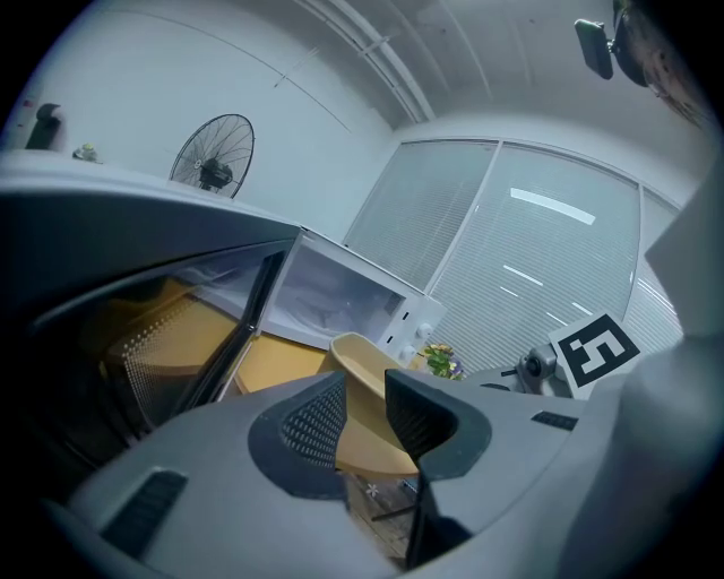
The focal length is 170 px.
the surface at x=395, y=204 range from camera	1.437 m
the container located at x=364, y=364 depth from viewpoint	0.253 m
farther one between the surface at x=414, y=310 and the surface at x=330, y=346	The surface at x=414, y=310
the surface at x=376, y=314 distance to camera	0.496 m
